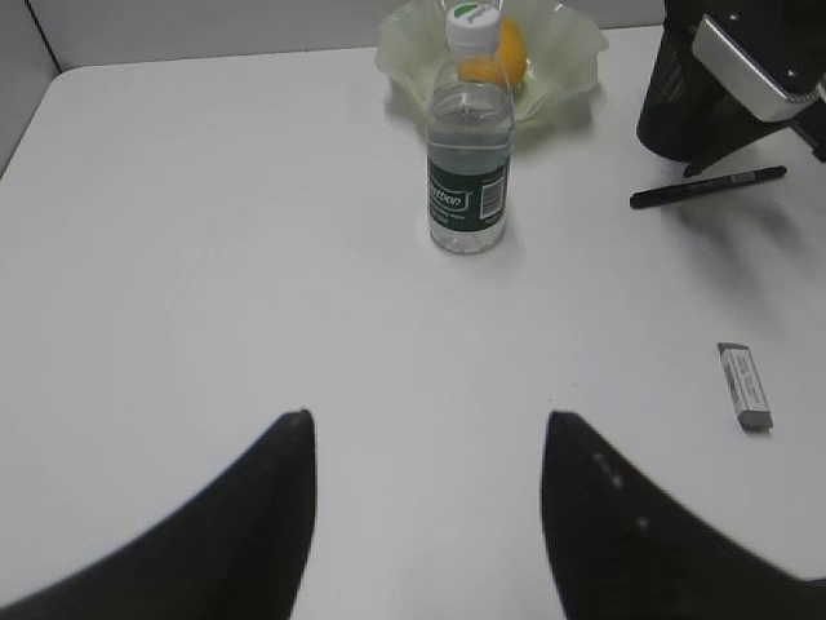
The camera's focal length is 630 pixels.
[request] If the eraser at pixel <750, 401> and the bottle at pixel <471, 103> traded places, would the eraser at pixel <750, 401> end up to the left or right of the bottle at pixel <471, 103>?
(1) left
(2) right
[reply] (1)
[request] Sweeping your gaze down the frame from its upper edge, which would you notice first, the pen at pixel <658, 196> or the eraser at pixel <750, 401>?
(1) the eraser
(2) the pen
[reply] (2)
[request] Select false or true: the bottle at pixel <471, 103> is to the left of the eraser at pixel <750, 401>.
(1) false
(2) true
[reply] (2)
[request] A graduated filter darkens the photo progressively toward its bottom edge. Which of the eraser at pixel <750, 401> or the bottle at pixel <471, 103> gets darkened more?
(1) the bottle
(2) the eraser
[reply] (2)
